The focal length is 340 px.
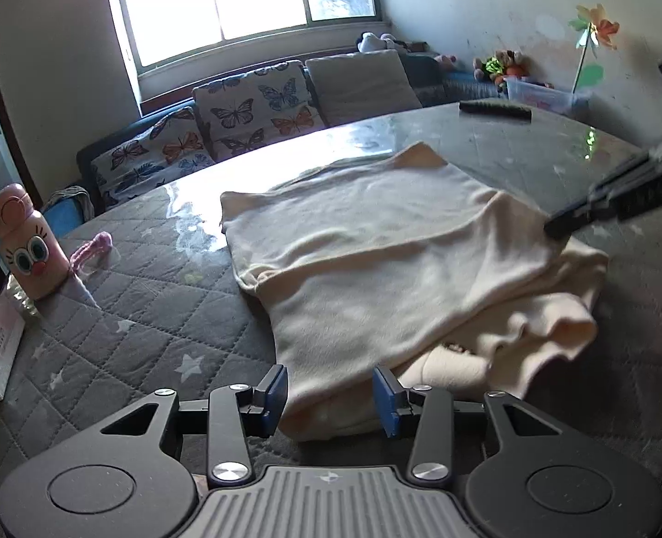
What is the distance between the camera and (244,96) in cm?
157.8

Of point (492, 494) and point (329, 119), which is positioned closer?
point (492, 494)

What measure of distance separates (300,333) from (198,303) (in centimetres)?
11.9

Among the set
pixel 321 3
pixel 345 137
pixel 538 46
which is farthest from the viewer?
pixel 321 3

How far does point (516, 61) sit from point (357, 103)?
1.00 m

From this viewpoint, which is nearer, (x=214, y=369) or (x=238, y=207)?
(x=214, y=369)

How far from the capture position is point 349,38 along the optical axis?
2357mm

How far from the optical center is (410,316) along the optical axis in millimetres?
200

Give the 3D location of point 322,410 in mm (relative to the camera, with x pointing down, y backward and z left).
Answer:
(71, -162, 4)

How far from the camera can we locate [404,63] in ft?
6.17

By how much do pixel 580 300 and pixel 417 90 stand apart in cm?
213.4

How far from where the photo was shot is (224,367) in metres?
0.21

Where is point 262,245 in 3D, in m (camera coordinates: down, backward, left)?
(-0.023, -0.326, 0.066)

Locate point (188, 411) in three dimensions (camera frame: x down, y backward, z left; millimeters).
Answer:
(42, -89, 42)

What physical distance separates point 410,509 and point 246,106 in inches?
72.47

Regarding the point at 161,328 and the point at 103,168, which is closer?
the point at 161,328

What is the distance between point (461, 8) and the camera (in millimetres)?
1682

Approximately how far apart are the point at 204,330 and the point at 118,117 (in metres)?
1.92

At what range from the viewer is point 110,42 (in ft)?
4.18

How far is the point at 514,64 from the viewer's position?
152.8cm

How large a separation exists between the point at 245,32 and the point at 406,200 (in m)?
2.65

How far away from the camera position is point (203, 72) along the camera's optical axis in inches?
81.34

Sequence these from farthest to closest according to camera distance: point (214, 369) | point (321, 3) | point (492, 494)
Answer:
1. point (321, 3)
2. point (214, 369)
3. point (492, 494)
